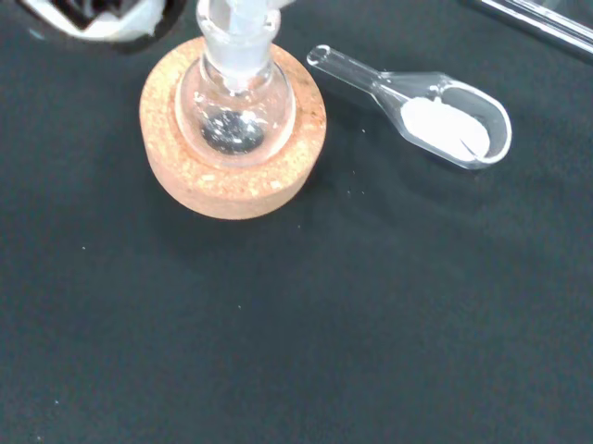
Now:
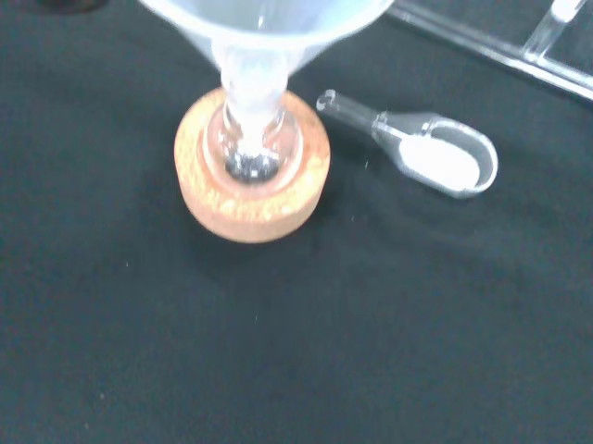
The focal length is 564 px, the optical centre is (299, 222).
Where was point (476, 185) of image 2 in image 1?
[487, 155]
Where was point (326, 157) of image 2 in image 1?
[322, 123]
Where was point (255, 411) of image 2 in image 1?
[240, 416]
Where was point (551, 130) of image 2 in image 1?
[565, 95]
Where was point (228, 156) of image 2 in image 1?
[206, 120]
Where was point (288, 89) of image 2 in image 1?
[276, 42]
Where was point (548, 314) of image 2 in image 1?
[564, 299]
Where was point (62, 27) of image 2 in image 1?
out of view
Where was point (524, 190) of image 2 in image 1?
[537, 161]
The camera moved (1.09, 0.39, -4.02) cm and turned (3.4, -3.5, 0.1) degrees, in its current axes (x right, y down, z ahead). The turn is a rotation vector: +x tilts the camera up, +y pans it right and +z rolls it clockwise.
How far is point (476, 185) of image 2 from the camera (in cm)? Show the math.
Match in image 1: (487, 155)
Lens distortion: small
Corrected for the turn = (487, 155) rotated by (-3.4, 3.5, -0.1) degrees = (525, 187)
Parallax in x = 525 - 476 = 49 px
Pixels from centre = 525 - 299 = 226 px
Depth = (focal length × move right - pixels from centre × move ahead) / parallax = (564 × 1.09 - 226 × (-4.02)) / 49 = (614.76 - (-908.52)) / 49 = 1523.28 / 49 = 31.1 cm
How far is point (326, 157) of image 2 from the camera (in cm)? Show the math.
Match in image 1: (322, 123)
Lens distortion: small
Corrected for the turn = (322, 123) rotated by (-3.4, 3.5, -0.1) degrees = (356, 157)
Parallax in x = 356 - 326 = 30 px
Pixels from centre = 356 - 299 = 57 px
Depth = (focal length × move right - pixels from centre × move ahead) / parallax = (564 × 1.09 - 57 × (-4.02)) / 30 = (614.76 - (-229.14)) / 30 = 843.9 / 30 = 28.1 cm
